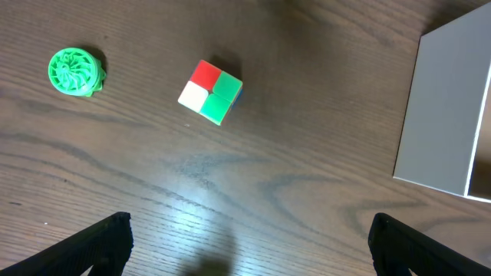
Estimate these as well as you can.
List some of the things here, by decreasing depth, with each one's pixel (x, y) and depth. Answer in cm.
- green plastic gear: [73, 71]; 26.6 cm
- gray box: [450, 84]; 25.6 cm
- colorful puzzle cube: [210, 92]; 25.2 cm

